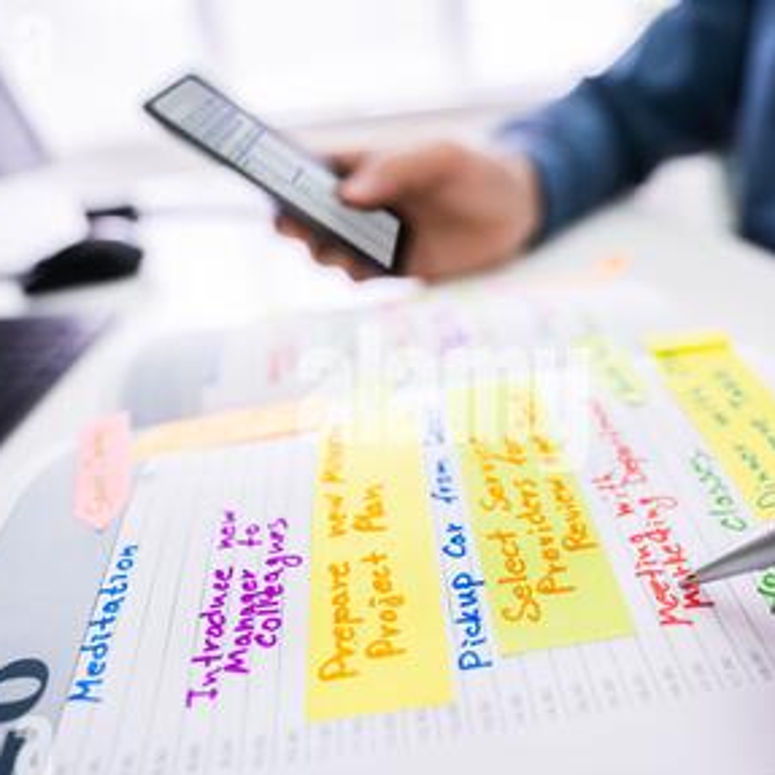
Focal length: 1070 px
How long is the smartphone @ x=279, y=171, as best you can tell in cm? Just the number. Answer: 13.0
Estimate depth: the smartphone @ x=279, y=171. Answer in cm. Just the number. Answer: 48.1
